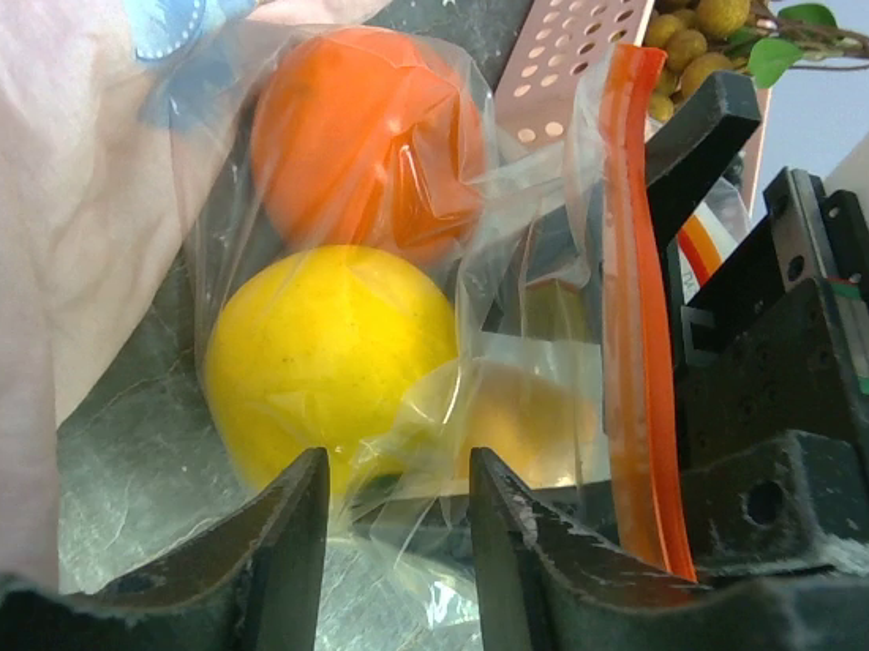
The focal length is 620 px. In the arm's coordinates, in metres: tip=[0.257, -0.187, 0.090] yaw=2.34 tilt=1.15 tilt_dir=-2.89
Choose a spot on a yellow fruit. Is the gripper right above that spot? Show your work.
Yellow fruit: pixel (321, 343)
Going straight down, the gripper lands at: (341, 453)
Offset right in the image ≈ -0.006 m
Offset up in the image ≈ 0.028 m
Image right, in the arm's axes = (cos(yaw), sin(yaw)) = (cos(2.34), sin(2.34)) = (-0.696, 0.718)
Image up, in the arm's axes = (-sin(yaw), cos(yaw)) = (-0.718, -0.696)
Move = offset right * image right + offset up * image up = -0.006 * (-0.696, 0.718) + 0.028 * (-0.718, -0.696) = (-0.016, -0.024) m
New position = tip + move = (0.257, -0.187) + (-0.016, -0.024) = (0.241, -0.211) m
Distance to move = sqrt((-0.016)^2 + (-0.024)^2) = 0.029 m
Lined up (within 0.02 m)? 0.029 >= 0.02, so no
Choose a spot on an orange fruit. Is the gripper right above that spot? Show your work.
Orange fruit: pixel (367, 127)
Going straight down, the gripper lands at: (341, 453)
Offset right in the image ≈ 0.020 m
Offset up in the image ≈ 0.097 m
Image right, in the arm's axes = (cos(yaw), sin(yaw)) = (cos(2.34), sin(2.34)) = (-0.696, 0.718)
Image up, in the arm's axes = (-sin(yaw), cos(yaw)) = (-0.718, -0.696)
Move = offset right * image right + offset up * image up = 0.020 * (-0.696, 0.718) + 0.097 * (-0.718, -0.696) = (-0.084, -0.053) m
New position = tip + move = (0.257, -0.187) + (-0.084, -0.053) = (0.173, -0.240) m
Distance to move = sqrt((-0.084)^2 + (-0.053)^2) = 0.099 m
Lined up (within 0.02 m)? 0.099 >= 0.02, so no
